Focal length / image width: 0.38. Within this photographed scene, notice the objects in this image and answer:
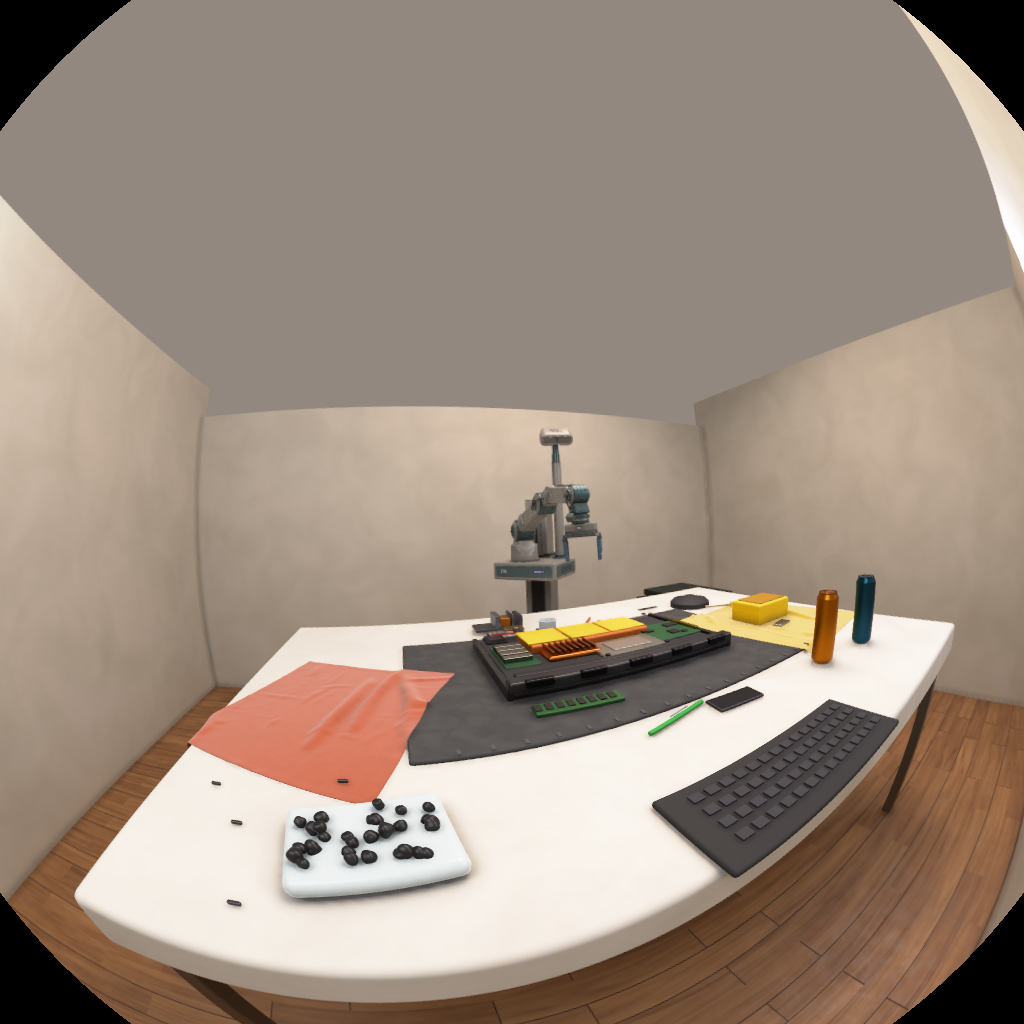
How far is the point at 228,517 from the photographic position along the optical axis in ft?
7.175

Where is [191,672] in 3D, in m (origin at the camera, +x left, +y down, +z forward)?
(2.132, 1.068, 1.772)

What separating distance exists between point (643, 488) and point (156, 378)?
3.643 m

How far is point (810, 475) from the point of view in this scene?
2.212 m

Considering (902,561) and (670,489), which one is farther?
(670,489)

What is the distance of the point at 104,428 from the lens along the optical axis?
1.074 m

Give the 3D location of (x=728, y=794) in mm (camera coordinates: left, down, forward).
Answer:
(-296, 386, 366)

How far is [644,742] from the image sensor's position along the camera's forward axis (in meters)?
0.573

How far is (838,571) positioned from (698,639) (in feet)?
6.654

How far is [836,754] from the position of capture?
359 mm

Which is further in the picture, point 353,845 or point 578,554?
point 578,554

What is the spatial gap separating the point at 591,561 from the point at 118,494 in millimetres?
3169

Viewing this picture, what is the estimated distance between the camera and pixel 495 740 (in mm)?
614

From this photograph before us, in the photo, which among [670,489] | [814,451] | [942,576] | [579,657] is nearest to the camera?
[579,657]

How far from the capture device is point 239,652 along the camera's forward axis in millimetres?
2152

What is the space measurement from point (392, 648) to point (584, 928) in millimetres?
1088

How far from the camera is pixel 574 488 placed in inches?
51.95

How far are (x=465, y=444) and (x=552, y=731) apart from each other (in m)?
2.277

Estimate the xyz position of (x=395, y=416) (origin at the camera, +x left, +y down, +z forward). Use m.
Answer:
(0.817, -0.670, 2.559)

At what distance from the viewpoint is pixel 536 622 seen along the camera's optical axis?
150.9 centimetres

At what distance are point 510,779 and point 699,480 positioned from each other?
3372 millimetres

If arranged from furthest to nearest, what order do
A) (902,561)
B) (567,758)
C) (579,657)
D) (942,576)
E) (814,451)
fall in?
(814,451), (902,561), (942,576), (579,657), (567,758)

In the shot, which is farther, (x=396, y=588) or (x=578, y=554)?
(x=578, y=554)
